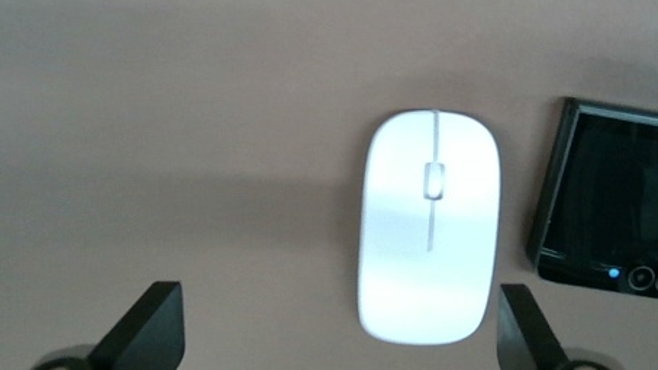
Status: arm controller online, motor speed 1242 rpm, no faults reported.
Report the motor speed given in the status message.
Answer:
The motor speed is 1242 rpm.
on the wrist cam picture how far up or down is the point @ (632,209) from where the fingers aim
Tell me briefly.
Answer:
1.0 centimeters up in the tool frame.
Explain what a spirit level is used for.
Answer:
A spirit level is used to check whether a surface is perfectly horizontal or vertical.
How much should the hand move up or down, in its own frame, to line up with the white oval mouse @ (429,224)? Tell me briefly.
Answer:
About 0.7 centimeters up.
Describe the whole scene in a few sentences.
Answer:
A white computer mouse with a scroll wheel lies on a plain greyish-beige surface. To its right is a dark, glossy device with a small blue light, partly cut off by the edge of the photo. Two black gripper fingers reach in from the bottom.
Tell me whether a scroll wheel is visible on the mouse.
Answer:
Yes, a scroll wheel is visible on the mouse.
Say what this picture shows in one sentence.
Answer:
The picture shows a white computer mouse on a plain surface beside a black, glossy device, with black gripper fingers at the bottom edge.
